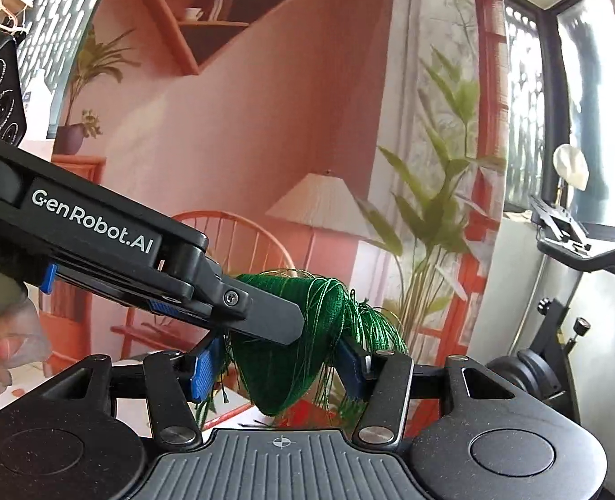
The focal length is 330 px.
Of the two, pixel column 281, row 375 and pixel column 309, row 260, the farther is pixel column 309, row 260.
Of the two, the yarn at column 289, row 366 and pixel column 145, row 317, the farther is pixel column 145, row 317.
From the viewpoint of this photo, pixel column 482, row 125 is 78.3 cm away.
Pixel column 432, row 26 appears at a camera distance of 74.8 cm.
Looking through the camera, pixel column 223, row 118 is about 74.2 cm away.
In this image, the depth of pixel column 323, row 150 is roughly 76.6 cm.
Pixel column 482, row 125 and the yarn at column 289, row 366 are 89.6 cm apart.
